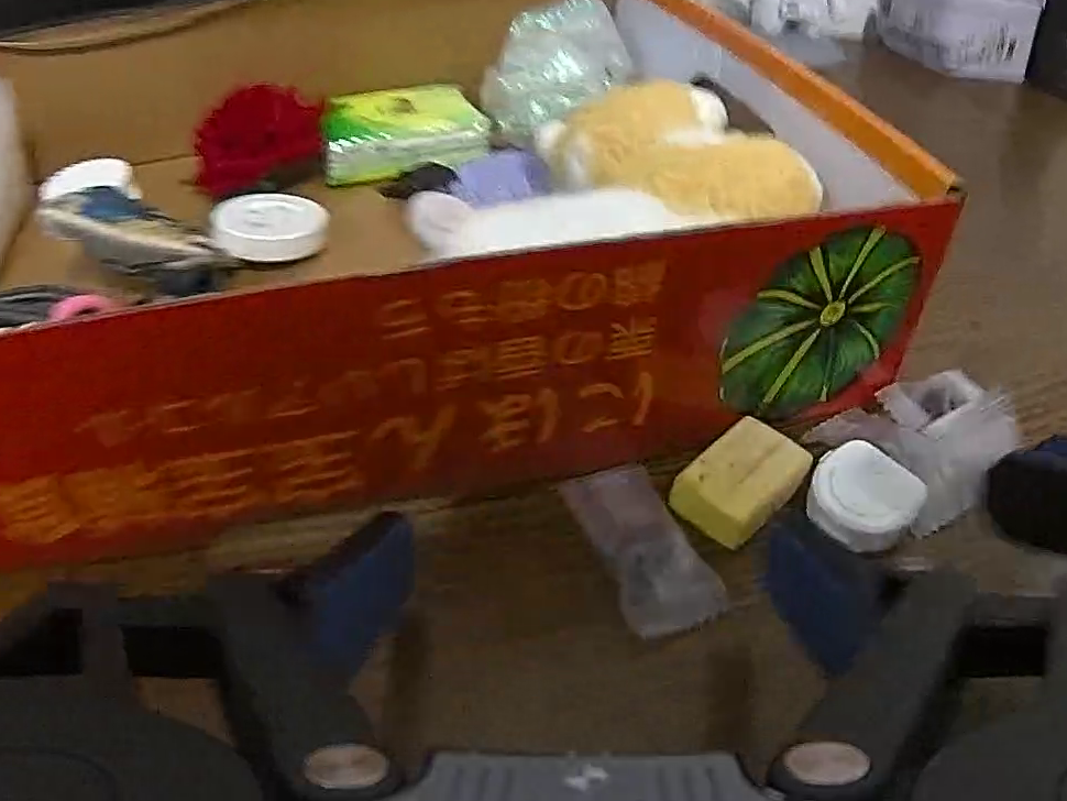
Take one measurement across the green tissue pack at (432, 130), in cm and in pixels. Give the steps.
Physical size ≈ 6.5 cm
Endpoints: (326, 143), (490, 123)
Apparent size = √((490 - 326)² + (143 - 123)²) = 165 px
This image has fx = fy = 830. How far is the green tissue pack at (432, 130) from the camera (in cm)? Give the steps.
Depth = focal length × physical size / apparent size = 830 × 6.5 / 165 = 32.7 cm
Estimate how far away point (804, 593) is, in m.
0.112
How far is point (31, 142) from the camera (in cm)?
28.5
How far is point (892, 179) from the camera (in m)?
0.211
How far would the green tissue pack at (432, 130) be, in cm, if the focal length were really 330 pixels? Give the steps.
Depth = focal length × physical size / apparent size = 330 × 6.5 / 165 = 13.0 cm
